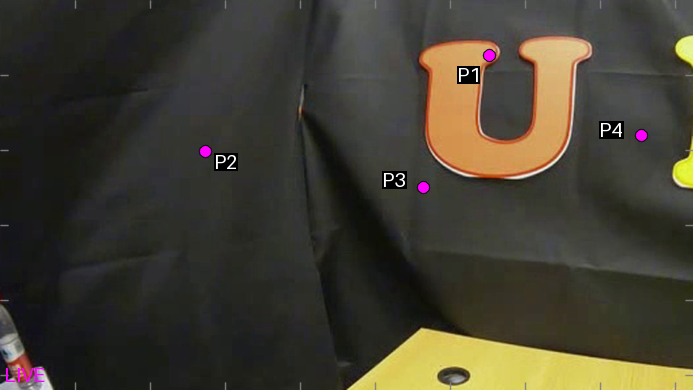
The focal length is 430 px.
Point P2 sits 70.0 cm from the camera.
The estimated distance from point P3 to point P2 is 40.4 cm.
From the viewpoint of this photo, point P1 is 68.9 cm away.
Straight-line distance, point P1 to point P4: 31.1 cm.
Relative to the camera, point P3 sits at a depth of 76.3 cm.
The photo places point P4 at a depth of 52.3 cm.
